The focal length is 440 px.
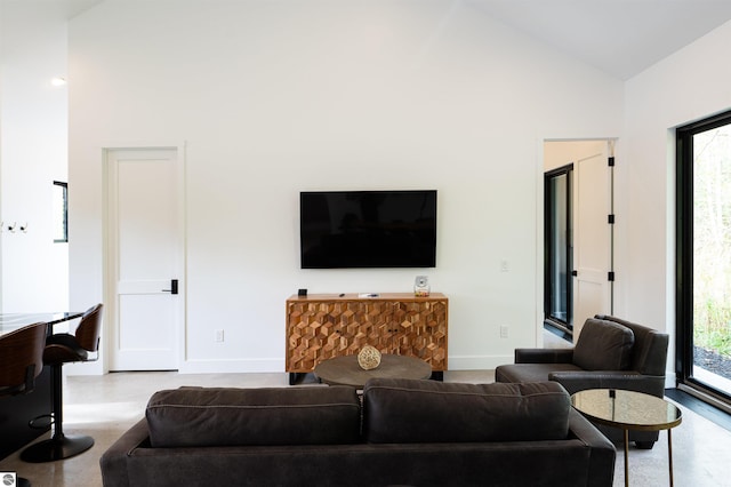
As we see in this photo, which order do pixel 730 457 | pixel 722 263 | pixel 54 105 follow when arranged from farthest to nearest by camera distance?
pixel 54 105, pixel 722 263, pixel 730 457

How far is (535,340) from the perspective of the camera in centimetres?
450

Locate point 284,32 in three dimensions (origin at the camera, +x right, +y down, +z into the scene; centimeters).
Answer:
(-82, -214, 444)

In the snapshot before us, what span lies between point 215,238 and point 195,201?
42cm

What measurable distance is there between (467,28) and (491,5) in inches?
11.7

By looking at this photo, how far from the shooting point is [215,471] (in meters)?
1.39

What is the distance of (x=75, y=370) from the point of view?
14.5 ft

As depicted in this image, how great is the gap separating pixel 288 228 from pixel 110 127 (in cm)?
206

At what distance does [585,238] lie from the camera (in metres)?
5.20

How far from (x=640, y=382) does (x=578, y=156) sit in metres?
3.37

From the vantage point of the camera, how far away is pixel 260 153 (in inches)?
175

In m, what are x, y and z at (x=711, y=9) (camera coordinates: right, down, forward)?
(2.46, -1.66, 3.12)

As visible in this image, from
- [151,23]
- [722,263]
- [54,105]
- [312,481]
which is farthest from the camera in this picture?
[54,105]

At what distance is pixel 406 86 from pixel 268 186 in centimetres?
173

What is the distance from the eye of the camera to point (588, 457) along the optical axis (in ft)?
4.70

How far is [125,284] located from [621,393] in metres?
4.44

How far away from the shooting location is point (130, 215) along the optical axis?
4.52 metres

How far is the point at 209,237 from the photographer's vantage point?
4.46 m

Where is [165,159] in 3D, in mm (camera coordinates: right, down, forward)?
(-2065, -865, 4512)

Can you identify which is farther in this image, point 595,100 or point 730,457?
point 595,100

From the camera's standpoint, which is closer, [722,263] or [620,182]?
[722,263]

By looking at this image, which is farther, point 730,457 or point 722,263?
point 722,263

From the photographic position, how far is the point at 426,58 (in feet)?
14.6
